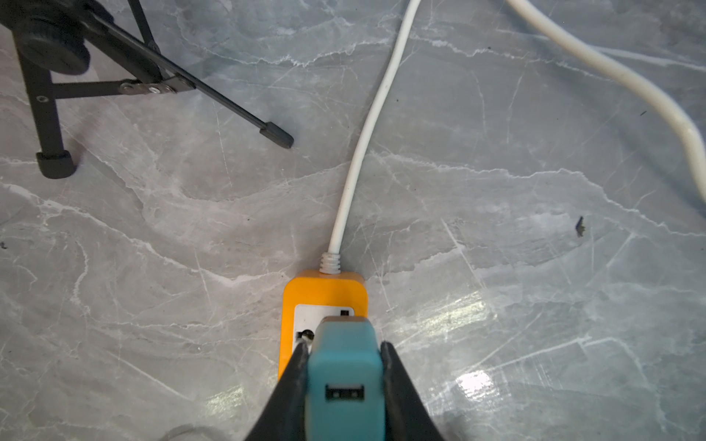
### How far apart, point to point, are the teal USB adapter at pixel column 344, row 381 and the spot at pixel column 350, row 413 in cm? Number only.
0.8

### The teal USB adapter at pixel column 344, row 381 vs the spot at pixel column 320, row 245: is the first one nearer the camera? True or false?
True.

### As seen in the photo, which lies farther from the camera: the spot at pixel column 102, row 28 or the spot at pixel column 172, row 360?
spot at pixel column 172, row 360

